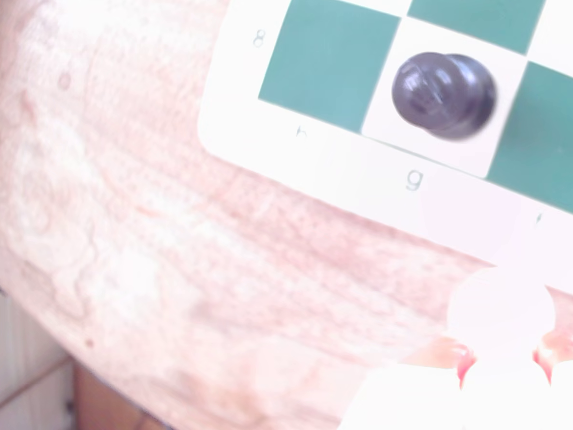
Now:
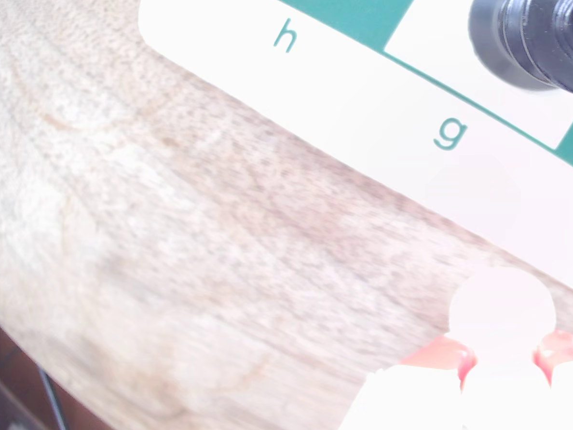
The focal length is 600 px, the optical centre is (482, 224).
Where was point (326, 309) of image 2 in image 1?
[357, 315]
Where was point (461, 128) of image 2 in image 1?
[420, 175]
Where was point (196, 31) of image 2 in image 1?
[241, 139]
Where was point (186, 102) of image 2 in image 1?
[242, 186]
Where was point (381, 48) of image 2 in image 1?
[359, 132]
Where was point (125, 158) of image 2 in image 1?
[204, 230]
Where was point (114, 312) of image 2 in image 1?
[204, 345]
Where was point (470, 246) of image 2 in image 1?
[444, 254]
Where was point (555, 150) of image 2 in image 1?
[485, 178]
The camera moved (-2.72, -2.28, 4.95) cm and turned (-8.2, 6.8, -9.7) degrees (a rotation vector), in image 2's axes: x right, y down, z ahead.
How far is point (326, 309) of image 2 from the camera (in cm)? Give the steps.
Match in image 1: (357, 315)
Lens distortion: too large to triangulate
Estimated depth ≈ 11.7 cm
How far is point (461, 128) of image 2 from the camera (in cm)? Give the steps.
Match in image 1: (420, 175)
Lens distortion: small
Corrected for the turn = (420, 175) rotated by (8.2, -6.8, 9.7) degrees = (362, 69)
Disparity in x = 362 - 461 = -99 px
Pixels from centre = 362 - 482 = -120 px
Depth = (focal length · move right - pixels from centre · move ahead) / disparity = (600 · (-2.72) - (-120) · 4.95) / (-99) = (-1632 - (-594)) / (-99) = -1038 / (-99) = 10.5 cm
